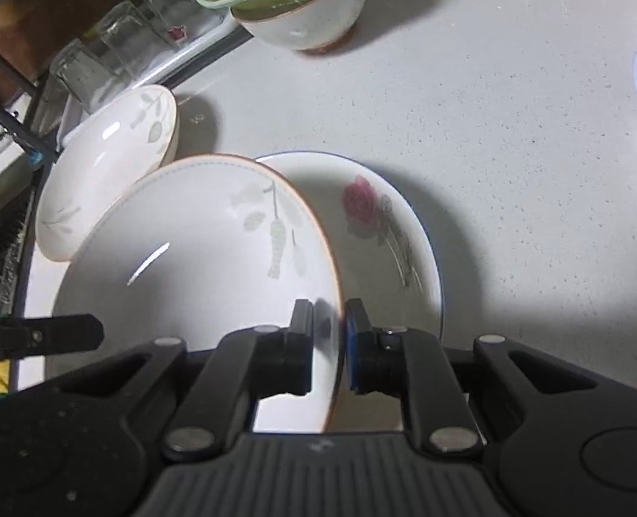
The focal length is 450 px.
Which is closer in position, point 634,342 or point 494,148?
point 634,342

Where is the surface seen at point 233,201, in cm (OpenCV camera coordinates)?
(-3.8, -2.5, 19.5)

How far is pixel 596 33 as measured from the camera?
0.24 metres

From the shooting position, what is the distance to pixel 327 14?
0.28 metres

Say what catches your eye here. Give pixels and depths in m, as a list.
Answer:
- rose plate (377,228): 0.229 m

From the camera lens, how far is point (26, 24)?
0.39 metres

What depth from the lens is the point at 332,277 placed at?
137 millimetres

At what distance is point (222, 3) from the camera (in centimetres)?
27.7

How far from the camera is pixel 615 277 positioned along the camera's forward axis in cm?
18.2

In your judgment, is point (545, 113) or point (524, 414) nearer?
point (524, 414)

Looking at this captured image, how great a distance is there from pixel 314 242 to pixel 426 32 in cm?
23.5

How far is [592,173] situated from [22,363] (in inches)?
18.57

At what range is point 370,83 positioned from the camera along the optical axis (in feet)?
1.00

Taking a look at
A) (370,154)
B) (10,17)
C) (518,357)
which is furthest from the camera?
(10,17)

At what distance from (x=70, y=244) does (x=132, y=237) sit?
0.20 m

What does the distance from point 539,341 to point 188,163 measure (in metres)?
0.18

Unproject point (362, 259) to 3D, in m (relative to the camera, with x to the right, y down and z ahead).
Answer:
(0.023, 0.001, 0.237)

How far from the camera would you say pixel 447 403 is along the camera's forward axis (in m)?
0.07
